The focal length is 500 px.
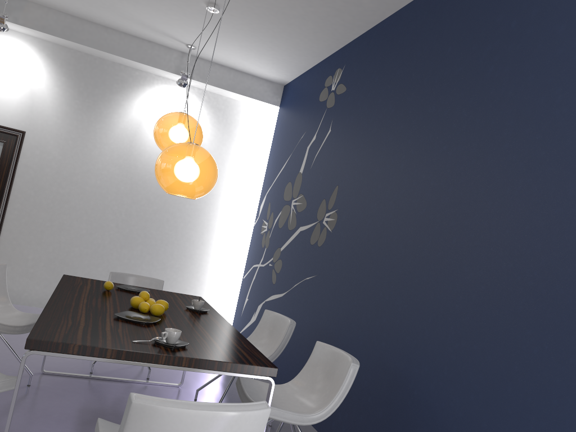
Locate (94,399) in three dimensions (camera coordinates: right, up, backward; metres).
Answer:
(-1.40, -1.33, -3.61)

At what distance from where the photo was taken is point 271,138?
280 inches

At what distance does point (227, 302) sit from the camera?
6.93m

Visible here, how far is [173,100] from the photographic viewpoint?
21.7 ft

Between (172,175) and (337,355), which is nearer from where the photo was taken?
(172,175)

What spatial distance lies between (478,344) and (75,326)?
2.02 meters

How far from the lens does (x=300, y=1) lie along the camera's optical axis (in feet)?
14.4

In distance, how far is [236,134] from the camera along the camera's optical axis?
693cm

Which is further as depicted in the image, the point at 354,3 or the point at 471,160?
the point at 354,3

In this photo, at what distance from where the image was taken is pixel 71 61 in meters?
6.18

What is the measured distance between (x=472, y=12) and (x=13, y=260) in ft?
18.4

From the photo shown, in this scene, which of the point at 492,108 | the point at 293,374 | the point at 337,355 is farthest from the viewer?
the point at 293,374

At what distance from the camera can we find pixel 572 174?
2264mm

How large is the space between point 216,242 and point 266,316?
2781mm

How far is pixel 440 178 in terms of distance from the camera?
3.16m

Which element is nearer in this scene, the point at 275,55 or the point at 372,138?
the point at 372,138

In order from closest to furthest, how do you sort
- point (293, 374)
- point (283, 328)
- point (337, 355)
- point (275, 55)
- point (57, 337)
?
point (57, 337) → point (337, 355) → point (283, 328) → point (293, 374) → point (275, 55)

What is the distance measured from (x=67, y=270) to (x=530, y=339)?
5.50 metres

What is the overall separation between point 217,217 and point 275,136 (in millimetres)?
1354

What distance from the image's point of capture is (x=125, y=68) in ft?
21.0

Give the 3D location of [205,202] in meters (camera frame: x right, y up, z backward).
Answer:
(-1.12, 0.18, -6.79)

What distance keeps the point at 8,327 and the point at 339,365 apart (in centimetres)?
216

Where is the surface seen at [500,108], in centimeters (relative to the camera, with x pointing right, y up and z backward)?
(119, 60, -279)
